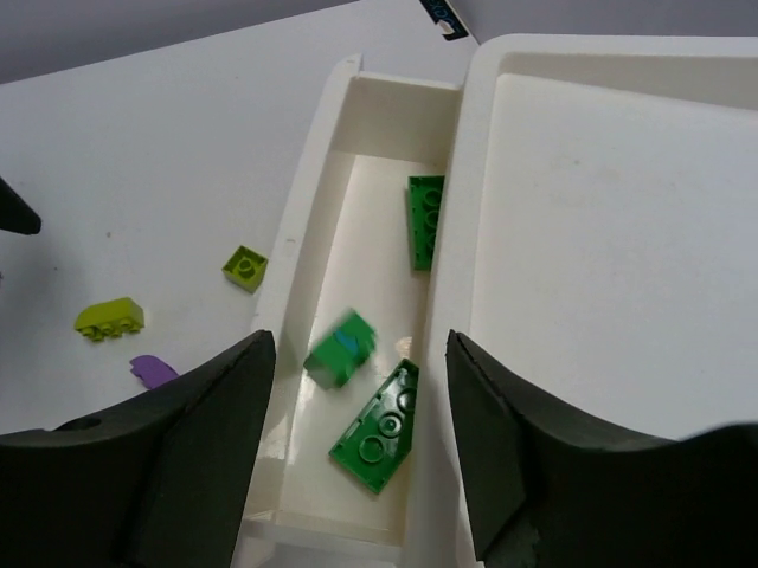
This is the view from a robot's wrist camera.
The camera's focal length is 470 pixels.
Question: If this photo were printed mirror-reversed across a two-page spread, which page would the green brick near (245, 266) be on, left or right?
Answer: Right

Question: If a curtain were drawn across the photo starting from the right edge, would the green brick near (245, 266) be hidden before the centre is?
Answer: No

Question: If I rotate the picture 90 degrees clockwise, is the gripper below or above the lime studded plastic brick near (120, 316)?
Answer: Below

